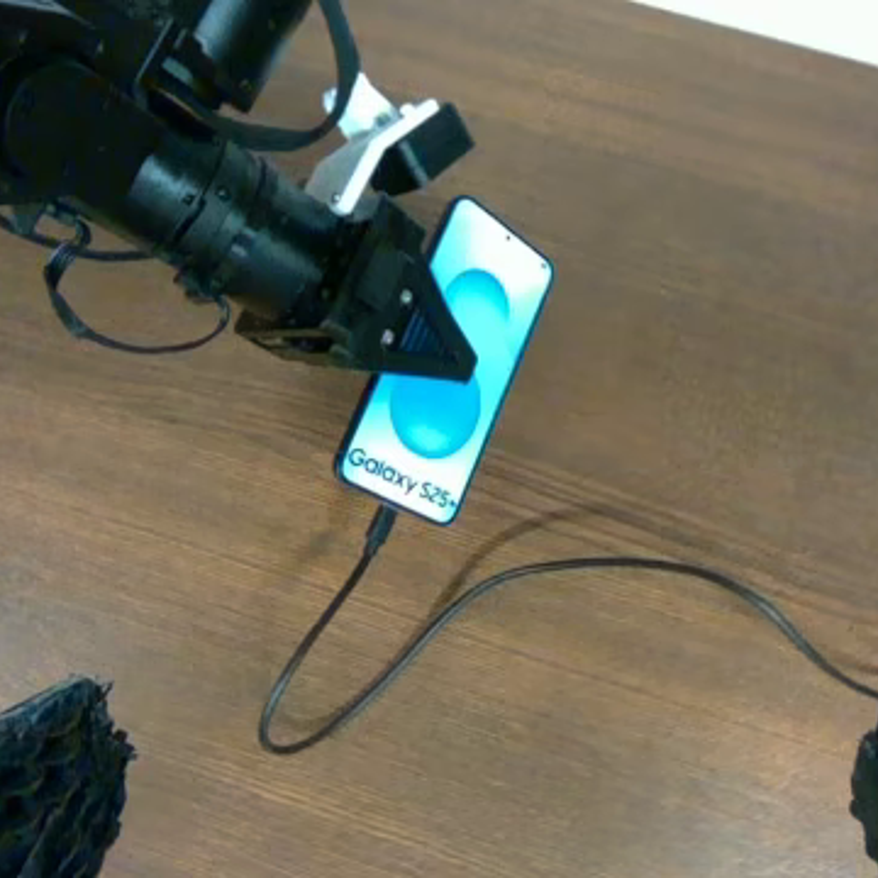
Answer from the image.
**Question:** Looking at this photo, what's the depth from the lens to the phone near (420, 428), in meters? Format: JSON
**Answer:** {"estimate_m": 0.407}

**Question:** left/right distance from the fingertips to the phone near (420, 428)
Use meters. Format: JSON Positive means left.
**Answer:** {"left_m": 0.042}

